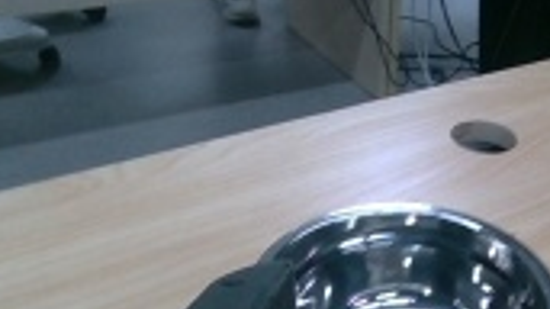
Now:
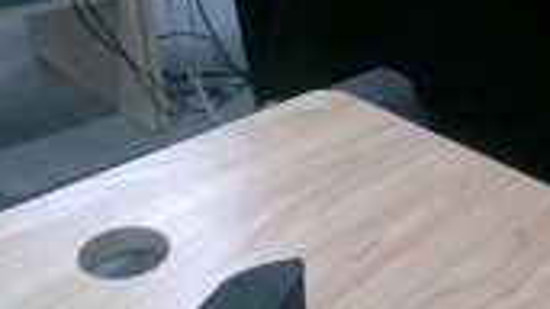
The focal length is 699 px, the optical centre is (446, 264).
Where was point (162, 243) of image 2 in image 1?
[509, 136]
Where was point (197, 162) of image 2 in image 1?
[525, 85]
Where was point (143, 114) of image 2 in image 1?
[374, 81]
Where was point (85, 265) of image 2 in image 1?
[455, 141]
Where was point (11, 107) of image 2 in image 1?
[265, 65]
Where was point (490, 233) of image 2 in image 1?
out of view
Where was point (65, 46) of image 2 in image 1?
[316, 18]
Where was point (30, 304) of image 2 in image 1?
[425, 158]
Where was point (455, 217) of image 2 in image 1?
out of view
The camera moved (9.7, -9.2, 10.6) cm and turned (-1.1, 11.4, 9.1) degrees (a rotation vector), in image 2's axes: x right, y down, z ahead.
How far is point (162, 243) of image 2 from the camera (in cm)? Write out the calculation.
Same point in image 1: (509, 136)
Lens distortion: small
Without the rotation = (509, 136) rotated by (1.1, -11.4, -9.1) degrees = (348, 124)
Parallax in x = 348 - 162 = 186 px
Pixels from centre = 348 - 446 = -98 px
Depth = (focal length * move right - pixels from centre * move ahead) / parallax = (699 * 9.7 - (-98) * 10.6) / 186 = (6780.3 - (-1038.8)) / 186 = 7819.1 / 186 = 42.0 cm
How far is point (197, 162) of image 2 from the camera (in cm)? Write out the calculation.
Same point in image 1: (525, 85)
Lens distortion: small
Without the rotation = (525, 85) rotated by (1.1, -11.4, -9.1) degrees = (355, 71)
Parallax in x = 355 - 197 = 158 px
Pixels from centre = 355 - 446 = -91 px
Depth = (focal length * move right - pixels from centre * move ahead) / parallax = (699 * 9.7 - (-91) * 10.6) / 158 = (6780.3 - (-964.6)) / 158 = 7744.9 / 158 = 49.0 cm
